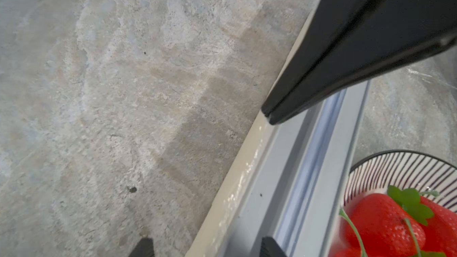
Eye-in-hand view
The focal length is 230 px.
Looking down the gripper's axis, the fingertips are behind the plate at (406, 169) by 0.078 metres.
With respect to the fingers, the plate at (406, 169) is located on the right.
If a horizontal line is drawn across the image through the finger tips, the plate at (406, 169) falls above it.
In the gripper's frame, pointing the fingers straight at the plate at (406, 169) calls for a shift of 0.154 metres to the right and 0.026 metres down.
